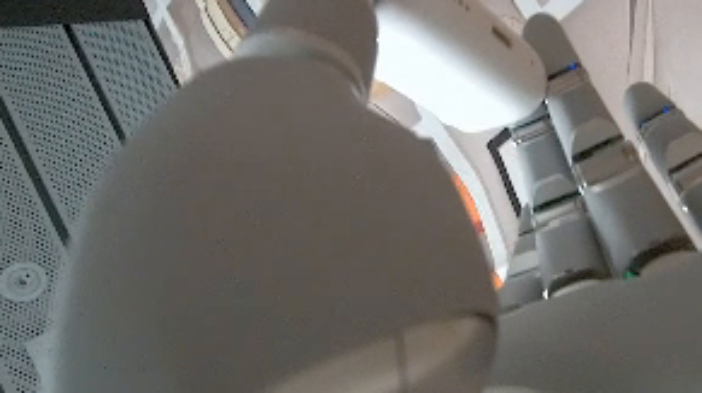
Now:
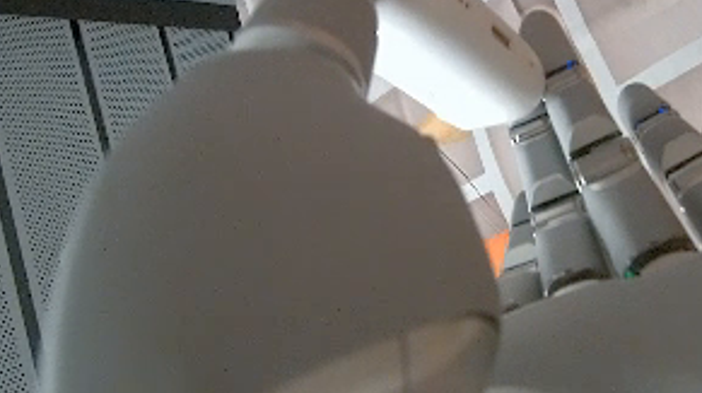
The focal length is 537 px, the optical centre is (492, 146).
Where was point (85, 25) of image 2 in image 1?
out of view
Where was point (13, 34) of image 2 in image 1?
out of view
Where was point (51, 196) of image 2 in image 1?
out of view
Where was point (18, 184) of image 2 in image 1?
out of view
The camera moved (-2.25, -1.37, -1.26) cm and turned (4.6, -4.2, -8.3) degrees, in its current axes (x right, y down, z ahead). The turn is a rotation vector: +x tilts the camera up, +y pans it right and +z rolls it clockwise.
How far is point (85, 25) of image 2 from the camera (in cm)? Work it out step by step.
In image 1: out of view, so can't triangulate
Depth ≈ 128.5 cm
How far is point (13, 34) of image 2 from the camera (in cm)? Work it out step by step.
In image 1: out of view, so can't triangulate
Depth ≈ 115.6 cm
